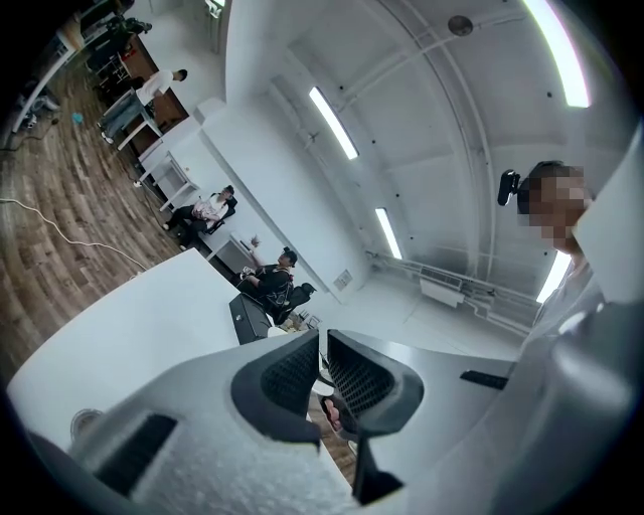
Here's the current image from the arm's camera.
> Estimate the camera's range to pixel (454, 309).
241.0cm
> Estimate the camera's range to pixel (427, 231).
251.2cm
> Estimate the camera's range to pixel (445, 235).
223.7cm
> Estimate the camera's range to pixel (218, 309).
44.6cm
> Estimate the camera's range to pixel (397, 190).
239.8cm
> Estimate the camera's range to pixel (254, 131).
227.4cm
